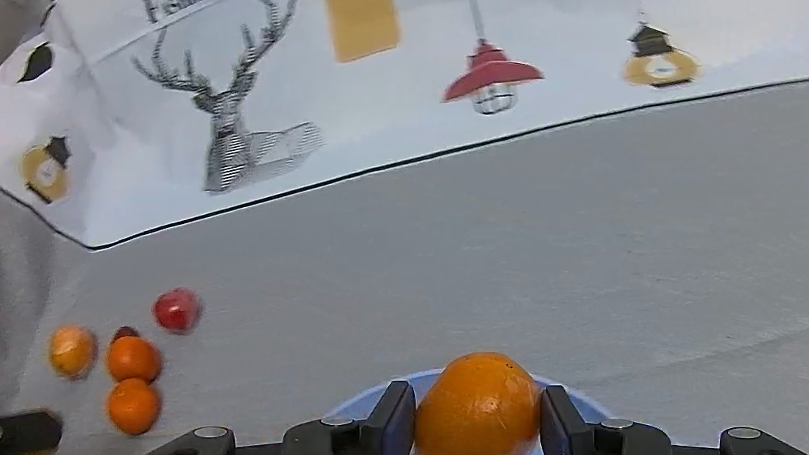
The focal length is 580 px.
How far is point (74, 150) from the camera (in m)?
0.49
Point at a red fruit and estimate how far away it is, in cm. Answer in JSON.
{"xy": [177, 307], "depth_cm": 36.5}
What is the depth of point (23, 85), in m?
0.47
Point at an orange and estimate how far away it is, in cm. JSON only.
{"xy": [476, 422], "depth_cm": 13.5}
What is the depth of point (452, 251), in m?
0.36
